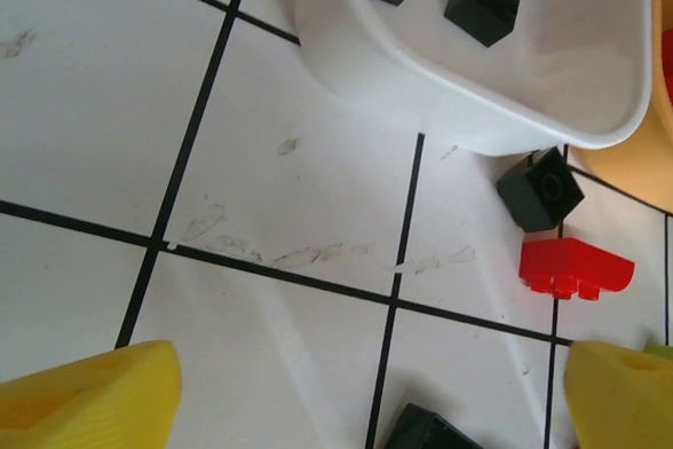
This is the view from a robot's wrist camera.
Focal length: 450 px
With the wrist camera held in place, toward which side should the white container at pixel (568, 79) be moved to centre it horizontally in the image?
Answer:
left
To come in line with the gripper, should the red curved lego at pixel (561, 268) be moved right or left in this photo?
Answer:
left
Tell me whether the white container at pixel (568, 79) needs to go down or up in the image to reach the red curved lego at pixel (561, 268).
Answer:
down
